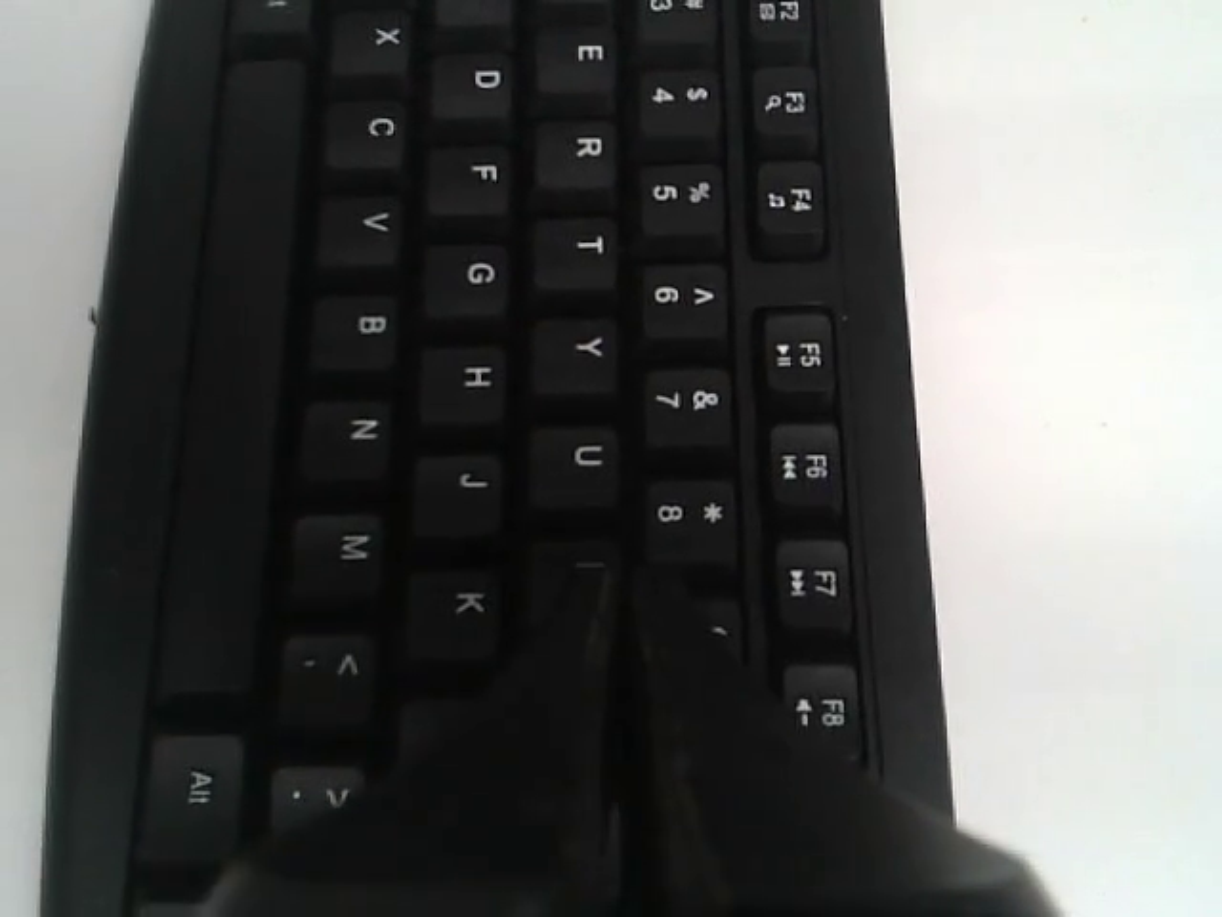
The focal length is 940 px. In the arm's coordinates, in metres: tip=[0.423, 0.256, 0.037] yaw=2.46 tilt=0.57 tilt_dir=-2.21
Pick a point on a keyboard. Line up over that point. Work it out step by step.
Keyboard: at (493, 295)
Where the gripper would land: (620, 672)
Error right in the image ≈ -0.023 m
Error up in the image ≈ 0.064 m
Image right, in the arm's axes = (cos(yaw), sin(yaw)) = (cos(2.46), sin(2.46)) = (-0.777, 0.630)
Image up, in the arm's axes = (-sin(yaw), cos(yaw)) = (-0.630, -0.777)
Move = error right × image right + error up × image up = -0.023 × (-0.777, 0.630) + 0.064 × (-0.630, -0.777) = (-0.022, -0.064) m
Target = tip + move = (0.423, 0.256) + (-0.022, -0.064) = (0.401, 0.192) m
Length of the move = √((-0.022)² + (-0.064)²) = 0.068 m
Lined up before moving (within 0.02 m)? 0.068 ≥ 0.02, so no
